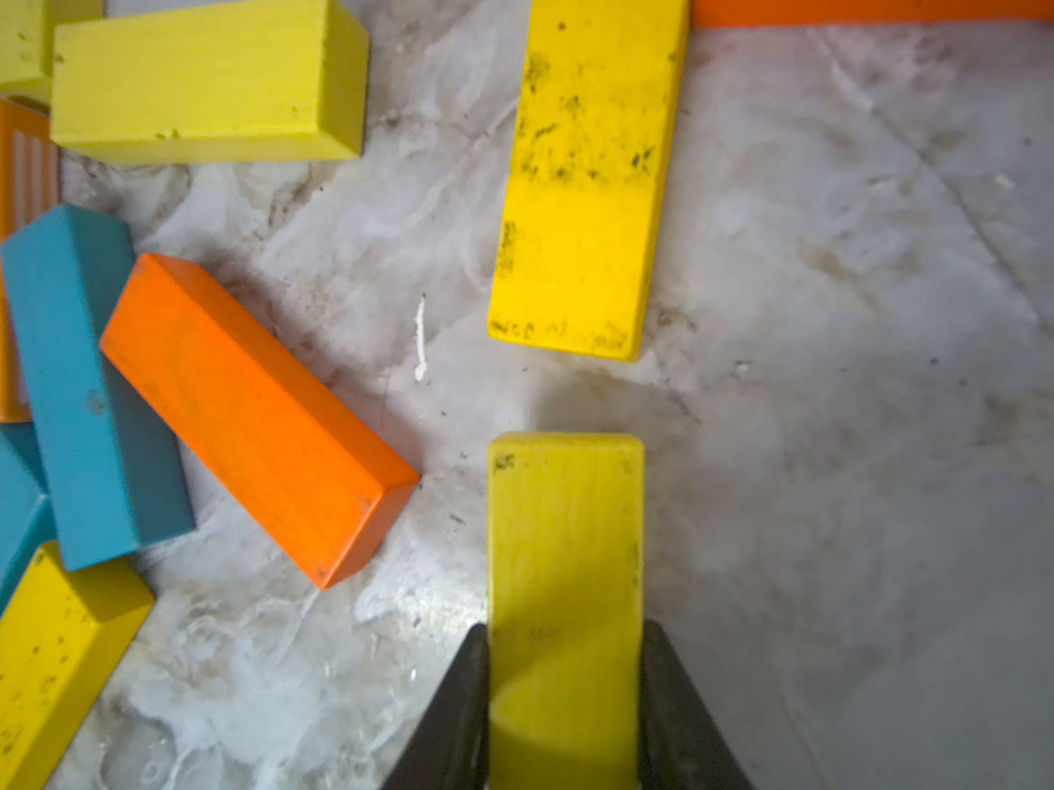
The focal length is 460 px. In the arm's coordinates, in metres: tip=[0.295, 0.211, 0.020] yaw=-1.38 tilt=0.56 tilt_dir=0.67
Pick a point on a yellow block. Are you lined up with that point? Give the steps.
Yellow block: pixel (564, 522)
Spot straight below the gripper: (569, 649)
Offset right in the picture ~ 0.003 m
Offset up in the picture ~ 0.028 m
Picture right, in the arm's axes = (cos(yaw), sin(yaw)) = (cos(-1.38), sin(-1.38)) = (0.190, -0.982)
Picture up, in the arm's axes = (-sin(yaw), cos(yaw)) = (0.982, 0.190)
Move = offset right * picture right + offset up * picture up = 0.003 * (0.190, -0.982) + 0.028 * (0.982, 0.190) = (0.028, 0.002) m
Target = tip + move = (0.295, 0.211) + (0.028, 0.002) = (0.323, 0.213) m
Length of the move = sqrt(0.028**2 + 0.002**2) = 0.028 m
Lined up (within 0.02 m)? 0.028 >= 0.02, so no
